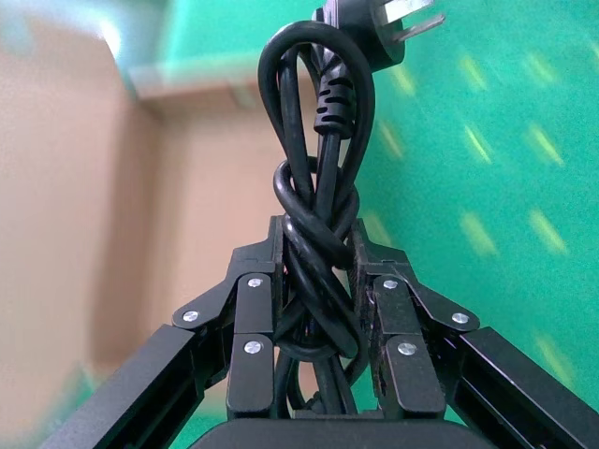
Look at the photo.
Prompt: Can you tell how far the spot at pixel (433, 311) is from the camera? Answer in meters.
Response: Maybe 0.109 meters.

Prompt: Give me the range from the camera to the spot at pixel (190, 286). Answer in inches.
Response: 12.3 inches, roughly.

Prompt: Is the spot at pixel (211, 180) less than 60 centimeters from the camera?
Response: yes

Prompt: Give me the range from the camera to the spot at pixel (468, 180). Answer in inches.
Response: The spot at pixel (468, 180) sits about 10.5 inches away.

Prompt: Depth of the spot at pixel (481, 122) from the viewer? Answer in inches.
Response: I'd say 10.7 inches.

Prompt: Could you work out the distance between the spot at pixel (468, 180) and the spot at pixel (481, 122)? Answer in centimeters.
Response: Somewhere around 4.1 centimeters.

